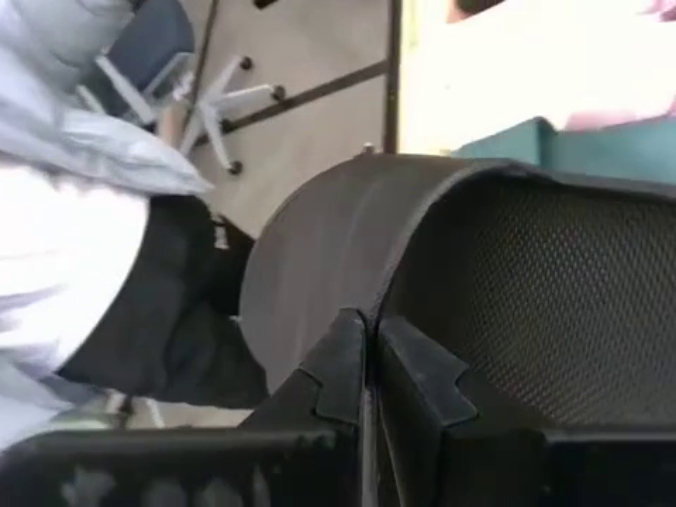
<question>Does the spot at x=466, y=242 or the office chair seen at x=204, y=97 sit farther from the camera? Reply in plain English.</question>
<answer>Of the spot at x=466, y=242 and the office chair seen at x=204, y=97, the more remote from the camera is the office chair seen at x=204, y=97.</answer>
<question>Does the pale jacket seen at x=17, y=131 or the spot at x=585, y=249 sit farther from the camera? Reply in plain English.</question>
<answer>Of the pale jacket seen at x=17, y=131 and the spot at x=585, y=249, the more remote from the camera is the pale jacket seen at x=17, y=131.</answer>
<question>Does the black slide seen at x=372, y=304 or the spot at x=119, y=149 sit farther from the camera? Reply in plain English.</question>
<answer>Of the black slide seen at x=372, y=304 and the spot at x=119, y=149, the more remote from the camera is the spot at x=119, y=149.</answer>
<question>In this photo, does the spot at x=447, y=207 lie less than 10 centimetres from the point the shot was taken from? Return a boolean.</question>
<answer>false</answer>
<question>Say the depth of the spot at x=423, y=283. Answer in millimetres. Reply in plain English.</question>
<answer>The spot at x=423, y=283 is at a depth of 162 millimetres.</answer>
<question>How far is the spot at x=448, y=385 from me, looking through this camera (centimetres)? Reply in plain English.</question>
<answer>The spot at x=448, y=385 lies at roughly 6.8 centimetres from the camera.</answer>
